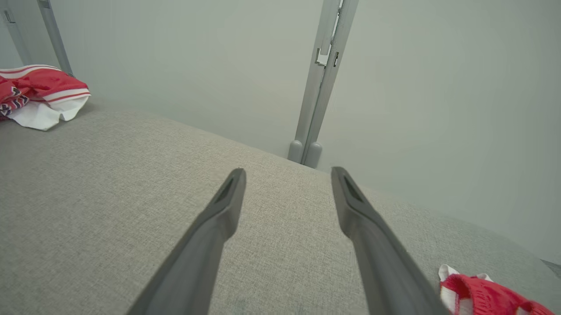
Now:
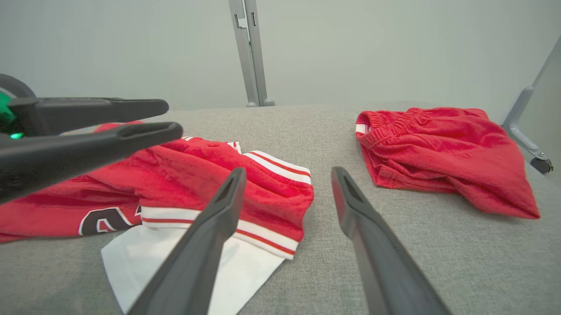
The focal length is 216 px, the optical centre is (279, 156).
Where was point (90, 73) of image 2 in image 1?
[150, 54]
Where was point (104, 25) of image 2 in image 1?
[180, 14]
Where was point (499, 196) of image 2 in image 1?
out of view
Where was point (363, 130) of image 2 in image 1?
[454, 307]
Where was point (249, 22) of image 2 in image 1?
[329, 62]
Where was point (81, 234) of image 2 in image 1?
out of view
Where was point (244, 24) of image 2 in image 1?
[323, 61]
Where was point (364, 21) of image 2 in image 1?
[463, 105]
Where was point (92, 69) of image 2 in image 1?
[153, 51]
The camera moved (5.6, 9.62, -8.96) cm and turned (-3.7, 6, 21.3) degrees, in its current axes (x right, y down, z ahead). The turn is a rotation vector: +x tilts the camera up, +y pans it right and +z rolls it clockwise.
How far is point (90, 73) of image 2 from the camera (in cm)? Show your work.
Same point in image 1: (150, 54)
Lens distortion: too large to triangulate
Depth by eye ≈ 68.7 cm
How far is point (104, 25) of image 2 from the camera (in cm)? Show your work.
Same point in image 1: (180, 14)
Lens distortion: too large to triangulate
Depth by eye ≈ 60.2 cm
